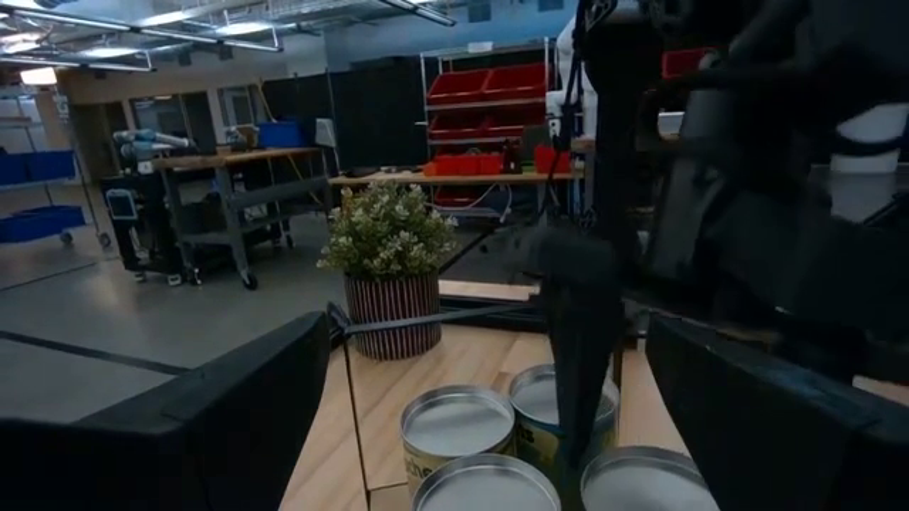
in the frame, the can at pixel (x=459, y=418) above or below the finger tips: below
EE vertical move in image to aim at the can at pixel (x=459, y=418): down
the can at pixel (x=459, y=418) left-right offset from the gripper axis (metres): 0.009 left
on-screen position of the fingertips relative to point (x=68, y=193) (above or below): below
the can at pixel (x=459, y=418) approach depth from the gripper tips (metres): 0.130
